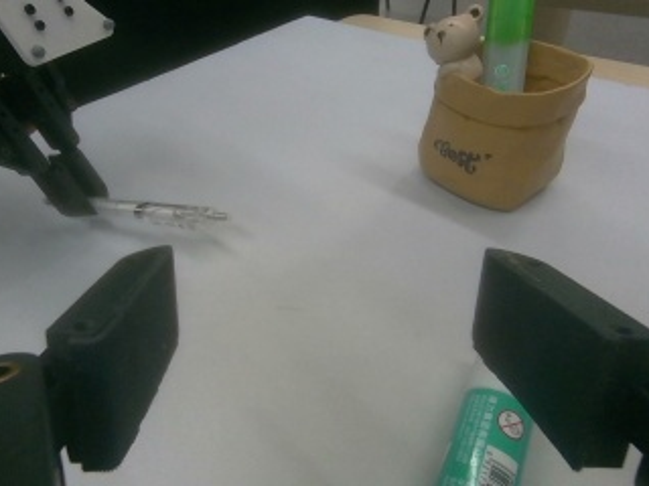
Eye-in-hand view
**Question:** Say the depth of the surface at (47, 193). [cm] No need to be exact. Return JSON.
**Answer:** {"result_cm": 27}

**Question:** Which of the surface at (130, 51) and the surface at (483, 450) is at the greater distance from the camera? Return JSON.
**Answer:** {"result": "surface at (130, 51)"}

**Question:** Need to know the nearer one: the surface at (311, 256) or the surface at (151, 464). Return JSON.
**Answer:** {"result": "surface at (151, 464)"}

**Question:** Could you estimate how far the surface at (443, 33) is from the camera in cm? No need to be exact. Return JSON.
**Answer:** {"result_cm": 24}

